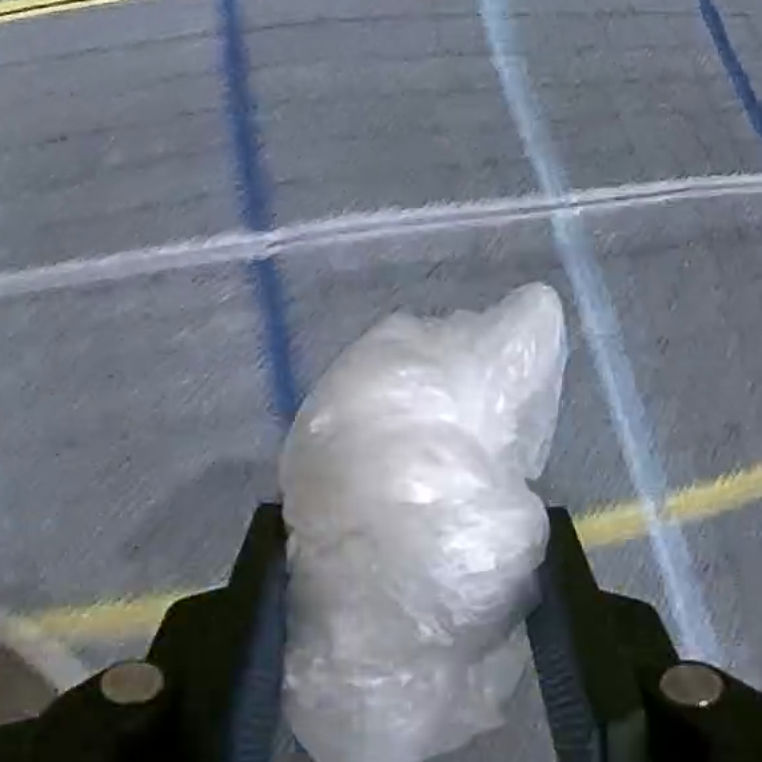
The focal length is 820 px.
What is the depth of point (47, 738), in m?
0.07
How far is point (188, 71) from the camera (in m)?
0.28
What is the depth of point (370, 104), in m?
0.28
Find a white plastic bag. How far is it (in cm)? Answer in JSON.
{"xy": [411, 455], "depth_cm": 12.1}
